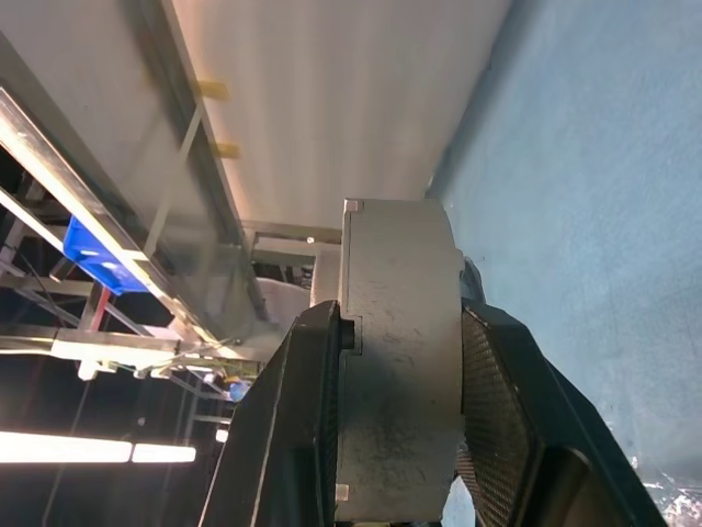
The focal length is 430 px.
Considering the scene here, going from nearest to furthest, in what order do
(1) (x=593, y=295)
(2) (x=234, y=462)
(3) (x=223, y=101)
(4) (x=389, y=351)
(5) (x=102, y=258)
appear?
1. (2) (x=234, y=462)
2. (4) (x=389, y=351)
3. (1) (x=593, y=295)
4. (5) (x=102, y=258)
5. (3) (x=223, y=101)

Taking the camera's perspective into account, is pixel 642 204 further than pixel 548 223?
No

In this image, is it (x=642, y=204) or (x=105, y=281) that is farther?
(x=105, y=281)

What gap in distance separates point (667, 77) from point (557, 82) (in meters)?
0.161

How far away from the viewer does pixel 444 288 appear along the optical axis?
0.091 m

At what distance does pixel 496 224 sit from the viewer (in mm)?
541

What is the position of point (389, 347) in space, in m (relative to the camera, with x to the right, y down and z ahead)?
(0.008, 0.017, 0.086)

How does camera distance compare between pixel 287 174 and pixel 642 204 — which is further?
pixel 287 174

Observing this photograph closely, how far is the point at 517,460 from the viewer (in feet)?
0.206

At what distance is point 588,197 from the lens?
13.28 inches

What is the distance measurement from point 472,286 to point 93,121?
442 millimetres

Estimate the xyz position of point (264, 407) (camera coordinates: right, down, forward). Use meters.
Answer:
(-0.012, 0.022, 0.065)

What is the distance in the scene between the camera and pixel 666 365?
9.36 inches

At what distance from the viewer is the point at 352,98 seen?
75.8cm

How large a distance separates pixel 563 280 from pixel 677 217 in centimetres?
12.5

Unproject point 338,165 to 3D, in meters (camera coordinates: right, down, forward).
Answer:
(-0.018, -0.206, 0.908)

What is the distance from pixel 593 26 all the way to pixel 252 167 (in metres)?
0.700

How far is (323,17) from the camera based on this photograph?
615 mm

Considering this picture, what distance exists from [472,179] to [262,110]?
39.3 centimetres

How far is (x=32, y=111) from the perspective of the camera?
13.25 inches

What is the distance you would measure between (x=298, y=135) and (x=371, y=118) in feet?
0.475

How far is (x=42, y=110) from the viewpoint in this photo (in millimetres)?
346

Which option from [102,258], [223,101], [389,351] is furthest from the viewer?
[223,101]
